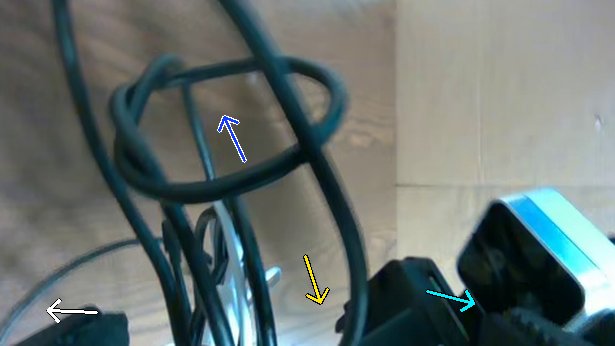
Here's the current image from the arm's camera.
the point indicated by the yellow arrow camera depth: 22.8 inches
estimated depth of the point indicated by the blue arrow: 15.6 inches
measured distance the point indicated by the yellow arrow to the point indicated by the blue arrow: 12.1 inches
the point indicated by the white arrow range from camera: 9.7 inches
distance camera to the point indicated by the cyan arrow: 6.7 inches
